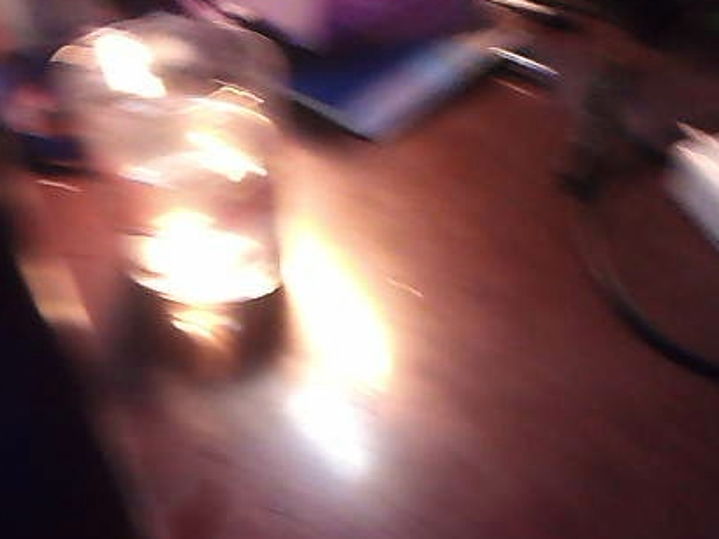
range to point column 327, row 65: 48.4 cm
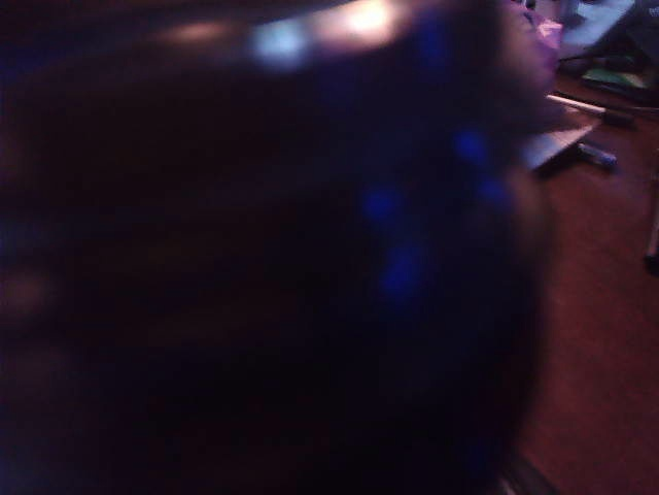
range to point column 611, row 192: 32.6 cm
